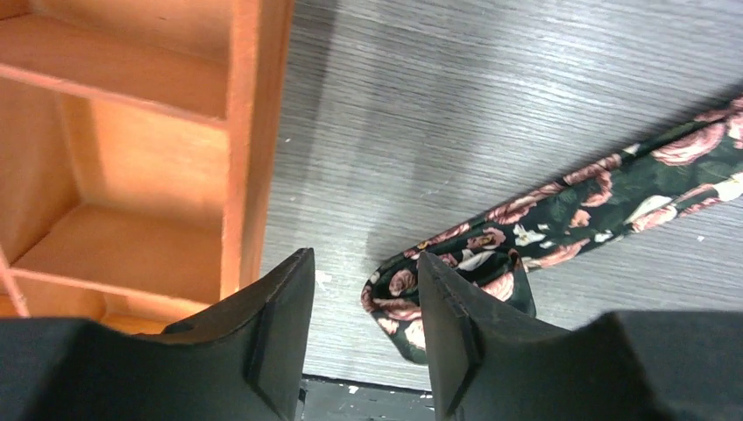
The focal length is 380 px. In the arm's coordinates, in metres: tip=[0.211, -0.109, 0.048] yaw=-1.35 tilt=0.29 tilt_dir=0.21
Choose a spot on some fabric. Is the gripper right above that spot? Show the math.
Fabric: pixel (674, 174)
Going straight down, the gripper lands at: (365, 205)
Error right in the picture ≈ 0.126 m
Error up in the picture ≈ 0.026 m
Picture right, in the arm's axes = (cos(yaw), sin(yaw)) = (cos(-1.35), sin(-1.35)) = (0.219, -0.976)
Picture up, in the arm's axes = (-sin(yaw), cos(yaw)) = (0.976, 0.219)
Move = error right × picture right + error up × picture up = 0.126 × (0.219, -0.976) + 0.026 × (0.976, 0.219) = (0.053, -0.117) m
Target = tip + move = (0.211, -0.109) + (0.053, -0.117) = (0.264, -0.226) m
Distance to move = √(0.053² + (-0.117)²) = 0.128 m
Lined up (within 0.02 m)? 0.128 ≥ 0.02, so no
